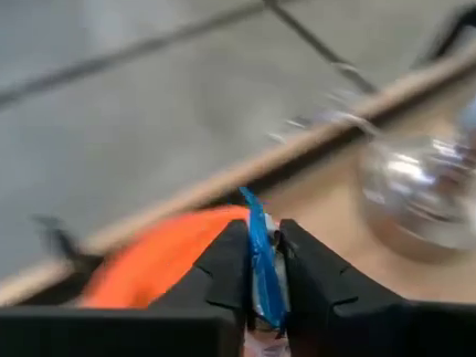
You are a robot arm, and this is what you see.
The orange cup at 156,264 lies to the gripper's left.
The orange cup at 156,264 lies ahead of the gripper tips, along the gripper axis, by 3.9 in.
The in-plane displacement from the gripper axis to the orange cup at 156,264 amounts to 2.3 in left and 3.0 in down.
